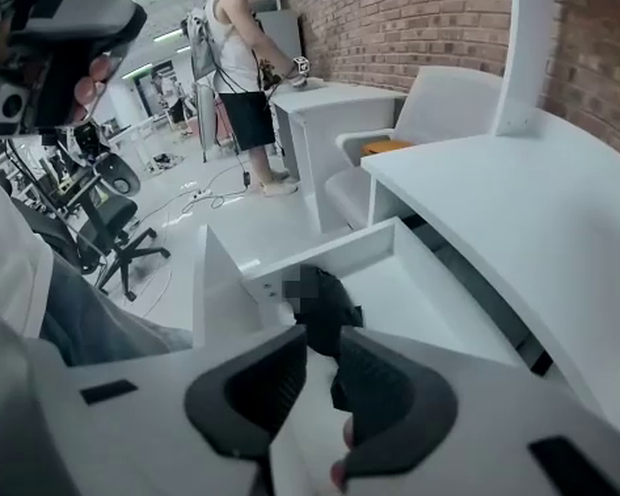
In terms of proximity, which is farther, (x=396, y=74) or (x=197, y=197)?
(x=197, y=197)

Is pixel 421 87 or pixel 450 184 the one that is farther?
pixel 421 87

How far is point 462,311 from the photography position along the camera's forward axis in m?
0.253

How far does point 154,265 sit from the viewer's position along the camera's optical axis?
1315 millimetres

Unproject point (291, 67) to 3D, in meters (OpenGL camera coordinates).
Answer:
(-0.124, 1.069, -0.933)

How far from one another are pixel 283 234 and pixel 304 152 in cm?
53.3

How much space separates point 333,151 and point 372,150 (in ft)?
0.596

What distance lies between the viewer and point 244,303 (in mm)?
288

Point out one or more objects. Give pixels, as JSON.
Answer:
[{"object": "umbrella", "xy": [321, 303]}, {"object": "curved white desk", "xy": [528, 240]}]

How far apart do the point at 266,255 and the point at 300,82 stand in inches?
44.83

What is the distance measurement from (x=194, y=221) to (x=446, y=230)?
1.801 metres

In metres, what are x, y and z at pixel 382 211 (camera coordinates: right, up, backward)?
(0.134, 0.066, -0.355)

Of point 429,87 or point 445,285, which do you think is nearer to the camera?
point 445,285

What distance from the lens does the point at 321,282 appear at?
0.299m

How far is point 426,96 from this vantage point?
2.017ft

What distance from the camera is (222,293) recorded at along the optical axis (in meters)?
0.238

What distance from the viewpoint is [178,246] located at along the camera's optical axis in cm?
140.6

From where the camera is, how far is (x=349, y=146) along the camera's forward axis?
2.730 ft
